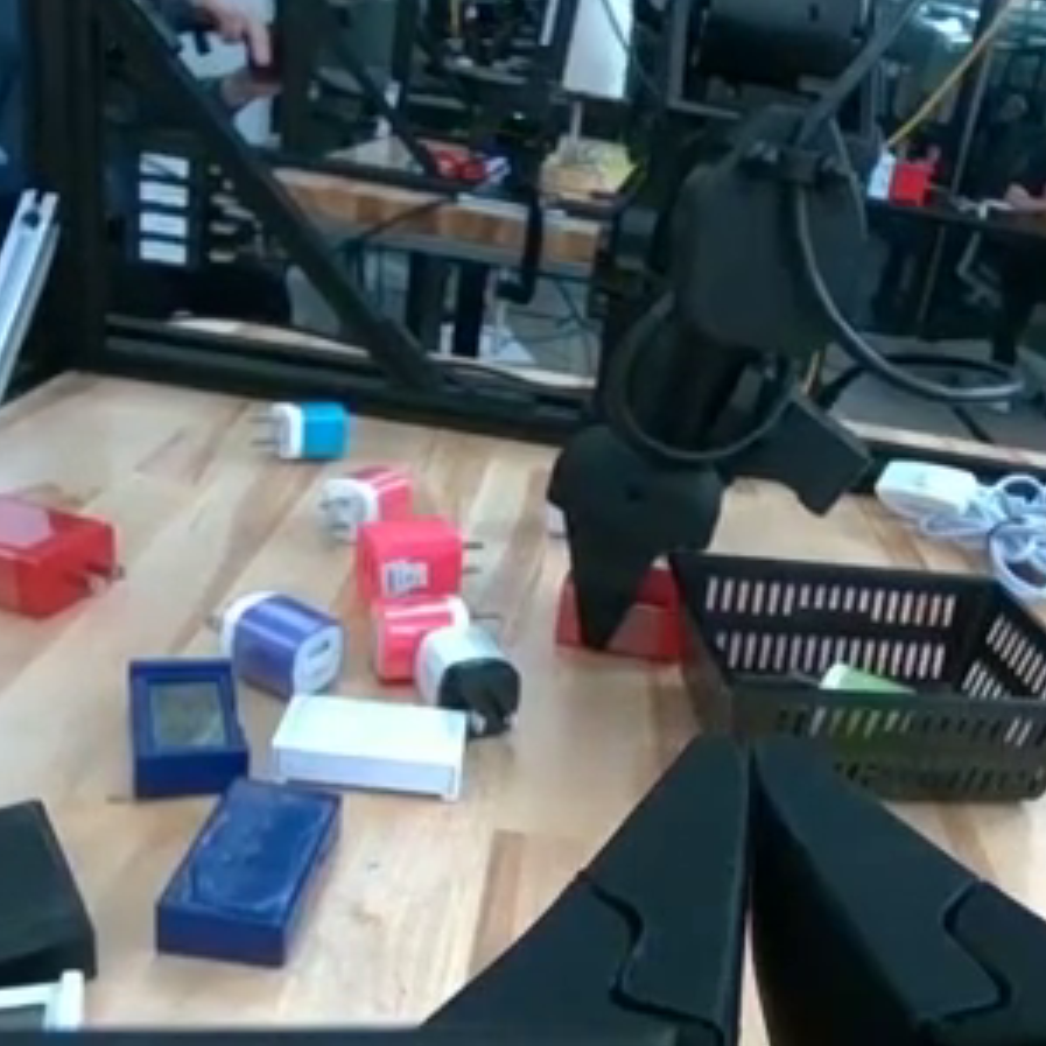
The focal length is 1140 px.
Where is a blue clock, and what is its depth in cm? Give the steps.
Position in the image: (187, 736)
Edge pixels: (131, 731), (243, 731)
Size in the image = 243 - 131 = 112 px
Physical size ≈ 3.5 cm
Distance = focal length · physical size / size in the image = 1140 · 3.5 / 112 = 35.6 cm
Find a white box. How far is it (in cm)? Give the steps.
Position in the image: (365, 746)
Edge pixels: (274, 735), (462, 756)
Size in the image = √((462 - 274)² + (756 - 735)²) = 189 px
Physical size ≈ 6.2 cm
Distance = focal length · physical size / size in the image = 1140 · 6.2 / 189 = 37.4 cm
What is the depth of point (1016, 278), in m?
4.140
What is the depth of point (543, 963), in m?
0.064
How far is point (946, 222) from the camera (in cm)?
397.3
